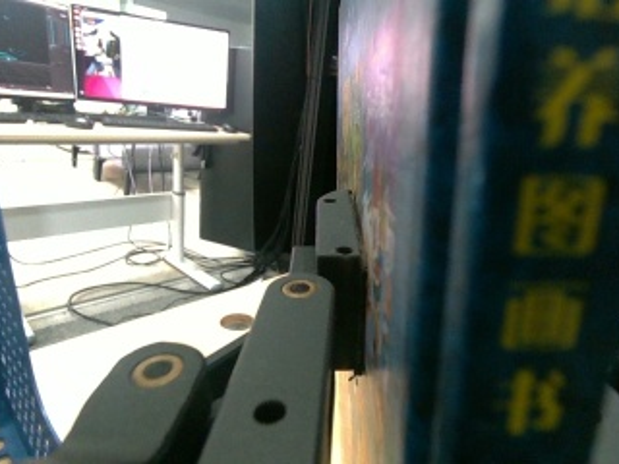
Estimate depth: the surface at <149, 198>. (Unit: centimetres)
211.2
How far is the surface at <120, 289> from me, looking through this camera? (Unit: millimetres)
1995
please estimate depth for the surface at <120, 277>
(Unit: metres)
2.106
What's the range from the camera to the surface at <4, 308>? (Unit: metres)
0.348
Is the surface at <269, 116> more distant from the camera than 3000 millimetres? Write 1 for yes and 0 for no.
0
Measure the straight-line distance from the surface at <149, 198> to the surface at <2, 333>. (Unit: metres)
1.828
